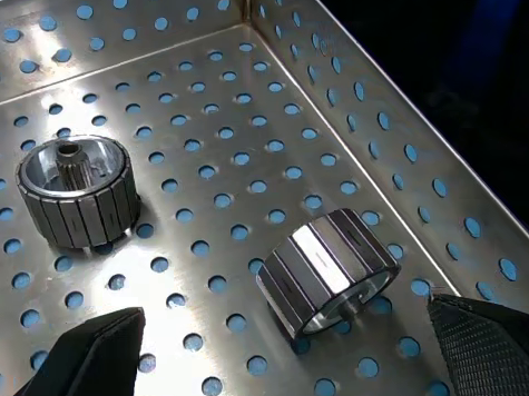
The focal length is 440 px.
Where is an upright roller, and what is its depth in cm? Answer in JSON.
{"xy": [77, 192], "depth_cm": 13.8}
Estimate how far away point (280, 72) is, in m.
0.20
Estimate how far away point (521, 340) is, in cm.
7.5
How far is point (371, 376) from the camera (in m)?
0.14
